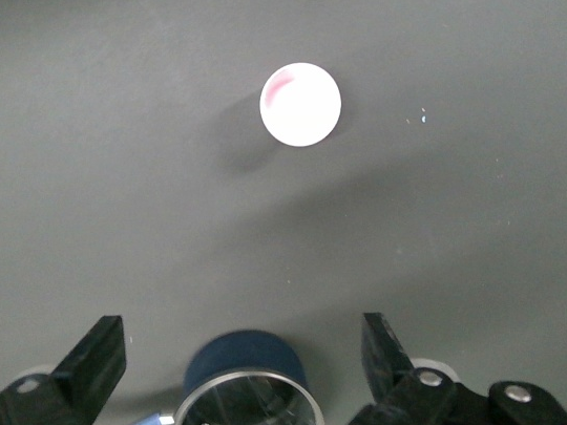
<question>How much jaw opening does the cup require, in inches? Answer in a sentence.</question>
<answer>The width of the cup is 3.0 inches.</answer>
